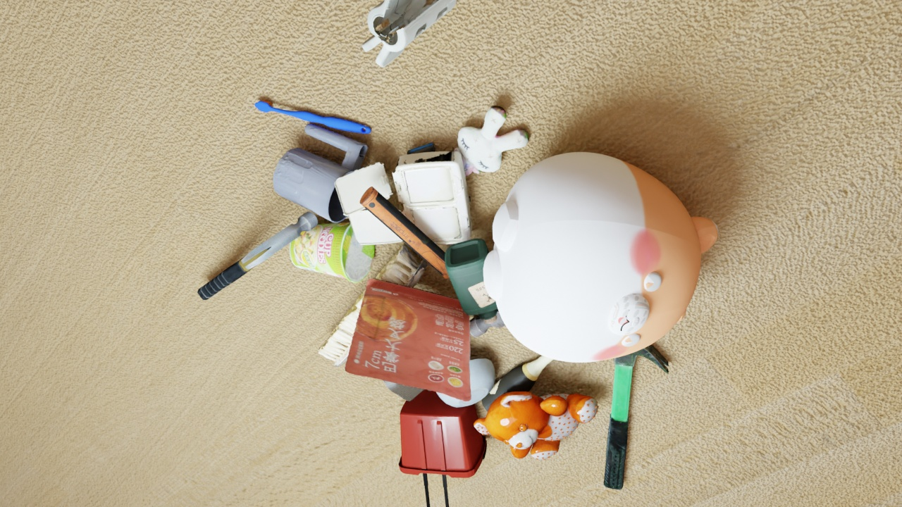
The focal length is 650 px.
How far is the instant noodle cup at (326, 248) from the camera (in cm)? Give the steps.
Edges: (289, 252), (375, 252)
Physical span across the line of sight ≈ 13.6 cm
Span in the image = 375 − 289 = 86 px
Distance from the camera = focal length × physical span / span in the image = 650 × 13.6 / 86 = 102.8 cm
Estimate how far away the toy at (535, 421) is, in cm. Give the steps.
Edges: (478, 419), (584, 422)
Physical span across the line of sight ≈ 17.1 cm
Span in the image = √((584 − 478)² + (422 − 419)²) = 106 px
Distance from the camera = focal length × physical span / span in the image = 650 × 17.1 / 106 = 104.9 cm
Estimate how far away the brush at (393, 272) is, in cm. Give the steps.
Edges: (417, 254), (327, 359)
Physical span across the line of sight ≈ 22.7 cm
Span in the image = √((417 − 327)² + (359 − 254)²) = 138 px
Distance from the camera = focal length × physical span / span in the image = 650 × 22.7 / 138 = 106.9 cm
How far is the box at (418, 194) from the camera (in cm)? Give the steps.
Edges: (338, 195), (468, 196)
Physical span across the line of sight ≈ 18.9 cm
Span in the image = √((468 − 338)² + (196 − 195)²) = 130 px
Distance from the camera = focal length × physical span / span in the image = 650 × 18.9 / 130 = 94.5 cm
